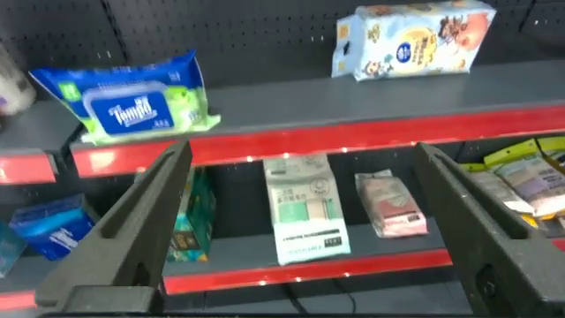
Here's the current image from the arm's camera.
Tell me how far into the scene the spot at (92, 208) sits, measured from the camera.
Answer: 74.0 cm
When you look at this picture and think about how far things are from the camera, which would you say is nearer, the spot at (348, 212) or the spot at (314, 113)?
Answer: the spot at (314, 113)
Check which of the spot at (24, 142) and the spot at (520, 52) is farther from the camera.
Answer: the spot at (520, 52)
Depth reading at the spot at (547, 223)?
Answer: 72.6 cm
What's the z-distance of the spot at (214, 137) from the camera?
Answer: 40.9 cm
